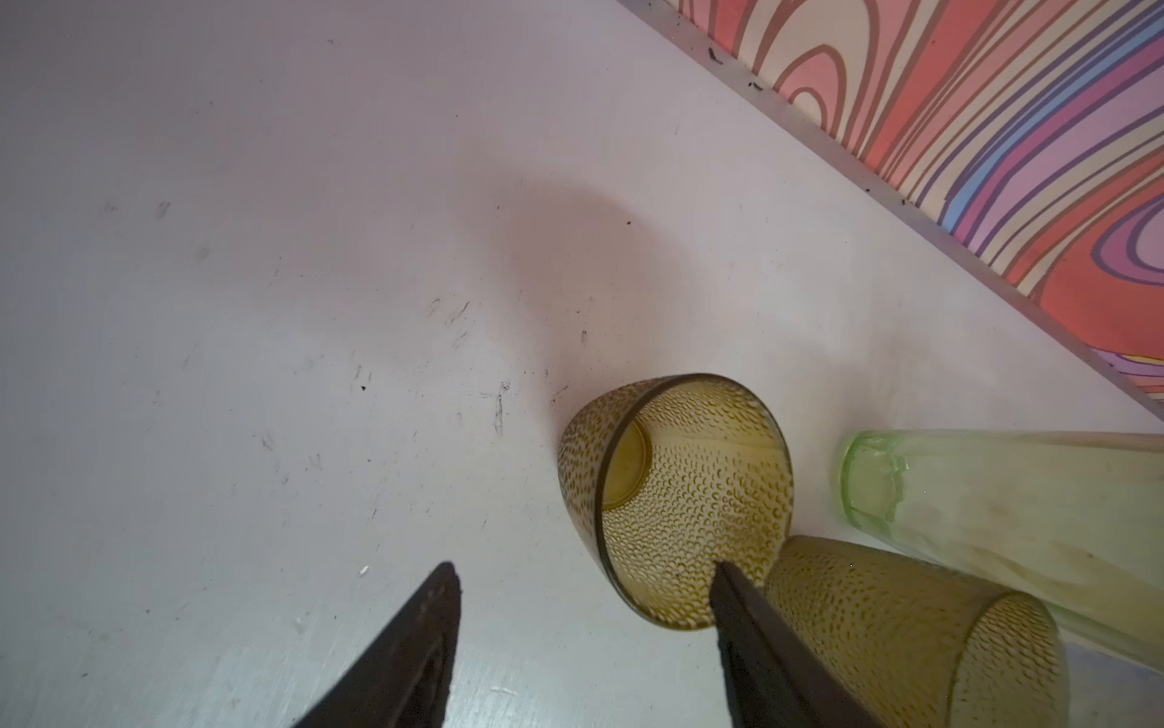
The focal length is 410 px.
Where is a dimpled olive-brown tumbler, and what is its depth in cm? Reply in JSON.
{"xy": [673, 453], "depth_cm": 19.2}
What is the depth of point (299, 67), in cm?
16.2
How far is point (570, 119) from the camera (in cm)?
20.3
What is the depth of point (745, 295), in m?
0.237
